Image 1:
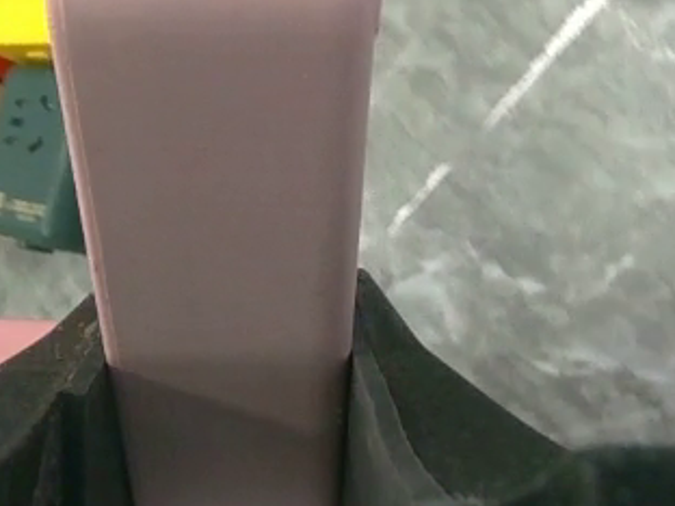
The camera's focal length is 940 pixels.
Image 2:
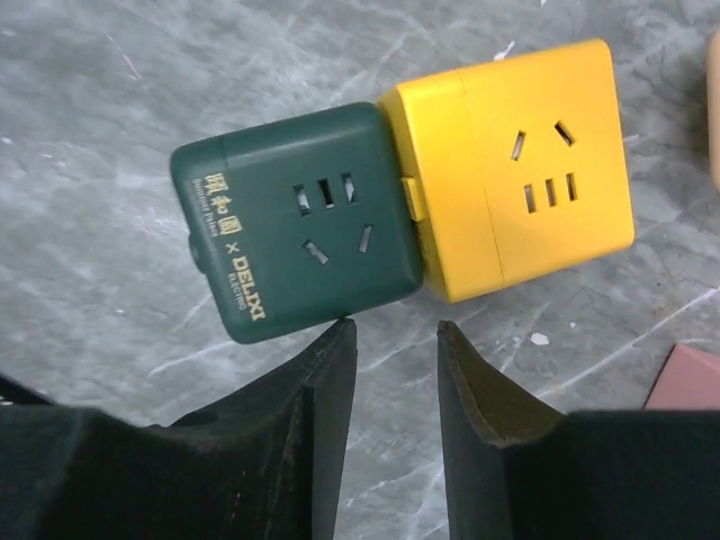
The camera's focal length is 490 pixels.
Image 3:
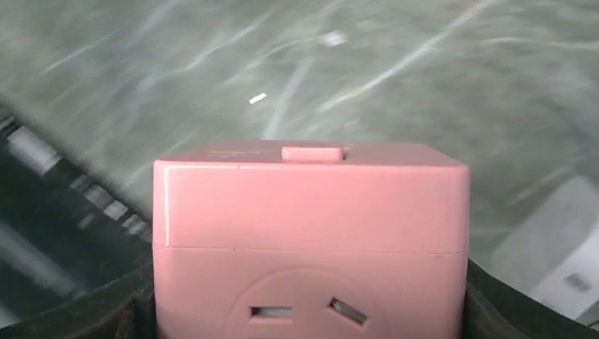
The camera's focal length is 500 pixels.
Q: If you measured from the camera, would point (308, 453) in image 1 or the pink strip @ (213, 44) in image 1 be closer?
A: Going with the pink strip @ (213, 44) in image 1.
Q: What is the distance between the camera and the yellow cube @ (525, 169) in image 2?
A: I'd estimate 12.4 cm.
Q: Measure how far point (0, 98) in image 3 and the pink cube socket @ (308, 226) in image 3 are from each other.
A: Roughly 26.4 cm in a straight line.
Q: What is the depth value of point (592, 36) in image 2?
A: 17.3 cm or so.
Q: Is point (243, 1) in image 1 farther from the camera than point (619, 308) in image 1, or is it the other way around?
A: Point (619, 308) in image 1.
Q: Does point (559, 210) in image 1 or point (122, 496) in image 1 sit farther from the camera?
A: Probably point (559, 210) in image 1.
